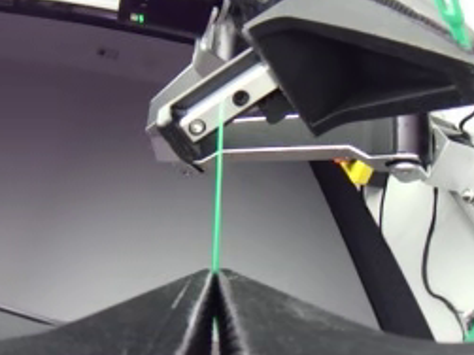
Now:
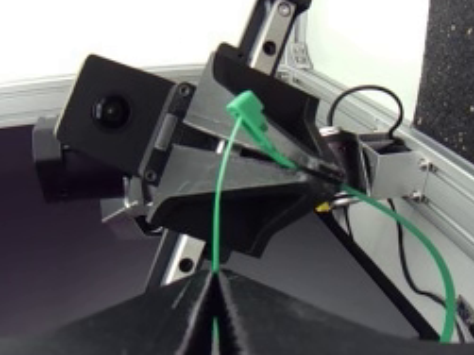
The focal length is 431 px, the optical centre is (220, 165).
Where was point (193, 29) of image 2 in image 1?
out of view
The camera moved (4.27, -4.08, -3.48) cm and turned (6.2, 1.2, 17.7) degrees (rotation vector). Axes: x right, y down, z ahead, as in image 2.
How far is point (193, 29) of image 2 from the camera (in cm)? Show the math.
Same point in image 1: out of view, so can't triangulate
Depth: about 76.3 cm
